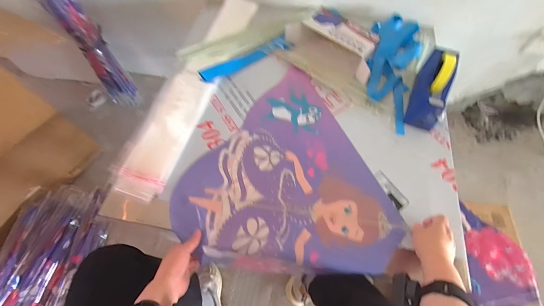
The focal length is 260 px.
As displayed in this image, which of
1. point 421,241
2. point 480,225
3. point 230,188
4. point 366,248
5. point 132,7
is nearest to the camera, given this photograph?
point 421,241

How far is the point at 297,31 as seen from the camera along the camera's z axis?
77.5 cm

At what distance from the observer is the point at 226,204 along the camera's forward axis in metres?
0.57

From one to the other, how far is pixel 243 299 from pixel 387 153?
662 mm

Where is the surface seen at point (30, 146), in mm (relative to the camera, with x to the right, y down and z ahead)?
(-818, -22, 865)

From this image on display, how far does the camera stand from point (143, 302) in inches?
15.68

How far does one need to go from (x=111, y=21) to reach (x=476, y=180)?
1.62 metres

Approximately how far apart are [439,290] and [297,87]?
548 mm

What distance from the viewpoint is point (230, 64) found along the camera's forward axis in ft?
2.49

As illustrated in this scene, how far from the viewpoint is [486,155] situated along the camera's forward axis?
1.09 m

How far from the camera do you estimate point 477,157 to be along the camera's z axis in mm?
1088

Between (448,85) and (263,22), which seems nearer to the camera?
(448,85)

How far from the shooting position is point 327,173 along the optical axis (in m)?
0.61

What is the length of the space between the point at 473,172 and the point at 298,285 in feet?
2.83

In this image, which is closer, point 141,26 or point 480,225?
point 480,225

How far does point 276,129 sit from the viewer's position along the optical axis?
2.168 feet

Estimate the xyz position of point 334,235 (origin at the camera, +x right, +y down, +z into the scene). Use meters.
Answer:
(0.133, 0.175, 0.541)

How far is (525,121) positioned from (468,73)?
0.51 meters

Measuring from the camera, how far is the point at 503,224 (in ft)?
2.77

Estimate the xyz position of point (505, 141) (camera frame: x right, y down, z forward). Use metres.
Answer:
(1.036, -0.049, 1.134)

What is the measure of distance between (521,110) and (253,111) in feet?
4.46

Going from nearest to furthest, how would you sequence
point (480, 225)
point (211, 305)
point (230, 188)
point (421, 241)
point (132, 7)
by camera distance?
1. point (421, 241)
2. point (230, 188)
3. point (211, 305)
4. point (480, 225)
5. point (132, 7)
